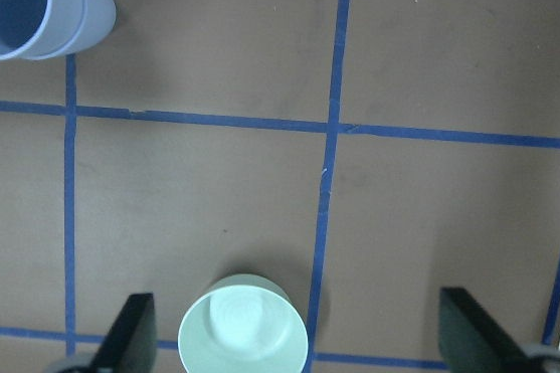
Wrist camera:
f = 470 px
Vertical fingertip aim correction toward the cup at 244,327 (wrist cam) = Down
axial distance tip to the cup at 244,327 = 0.28 meters
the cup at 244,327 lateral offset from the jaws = Left: 0.03 meters
